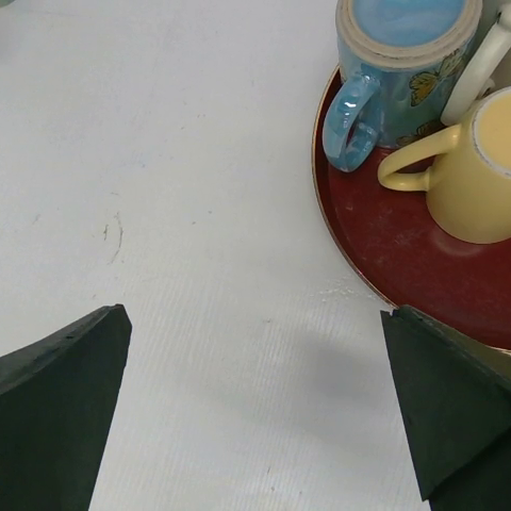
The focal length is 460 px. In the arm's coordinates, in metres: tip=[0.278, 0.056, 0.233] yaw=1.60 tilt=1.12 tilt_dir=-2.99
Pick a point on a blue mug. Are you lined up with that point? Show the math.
Blue mug: pixel (397, 63)
Going straight down, the gripper lands at: (320, 337)
Gap right in the picture ~ 0.061 m
Gap up in the picture ~ 0.151 m
Picture right, in the arm's axes = (cos(yaw), sin(yaw)) = (cos(1.60), sin(1.60)) = (-0.029, 1.000)
Picture up, in the arm's axes = (-sin(yaw), cos(yaw)) = (-1.000, -0.029)
Move = gap right * picture right + gap up * picture up = 0.061 * (-0.029, 1.000) + 0.151 * (-1.000, -0.029) = (-0.153, 0.057) m
New position = tip + move = (0.278, 0.056) + (-0.153, 0.057) = (0.125, 0.113) m
Length of the move = sqrt((-0.153)**2 + 0.057**2) = 0.163 m
Lined up (within 0.02 m)? 0.163 >= 0.02, so no
